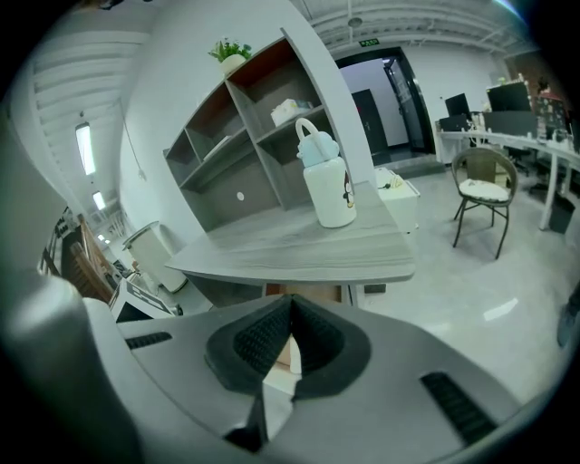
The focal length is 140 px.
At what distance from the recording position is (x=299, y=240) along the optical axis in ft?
0.93

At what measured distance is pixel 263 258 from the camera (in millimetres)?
276

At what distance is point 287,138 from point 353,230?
1.379ft

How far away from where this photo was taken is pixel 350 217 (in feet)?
0.84

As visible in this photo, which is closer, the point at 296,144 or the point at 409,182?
the point at 296,144

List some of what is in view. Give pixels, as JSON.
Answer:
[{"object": "round-backed chair", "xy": [480, 196]}]

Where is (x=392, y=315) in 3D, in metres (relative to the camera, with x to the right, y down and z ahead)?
(0.564, 0.483, 0.591)

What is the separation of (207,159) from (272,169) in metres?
0.30

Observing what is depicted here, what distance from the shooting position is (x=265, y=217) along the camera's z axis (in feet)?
1.80

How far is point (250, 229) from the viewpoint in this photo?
1.580ft

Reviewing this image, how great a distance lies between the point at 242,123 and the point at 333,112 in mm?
379

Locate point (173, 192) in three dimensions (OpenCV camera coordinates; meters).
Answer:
(-0.956, -0.302, 0.876)

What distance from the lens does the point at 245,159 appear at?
0.57 metres

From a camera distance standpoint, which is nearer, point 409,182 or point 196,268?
point 196,268

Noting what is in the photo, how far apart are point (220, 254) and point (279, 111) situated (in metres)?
0.47

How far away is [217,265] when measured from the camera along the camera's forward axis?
1.080 feet

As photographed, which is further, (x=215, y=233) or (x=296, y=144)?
(x=215, y=233)

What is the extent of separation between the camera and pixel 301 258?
22.8cm
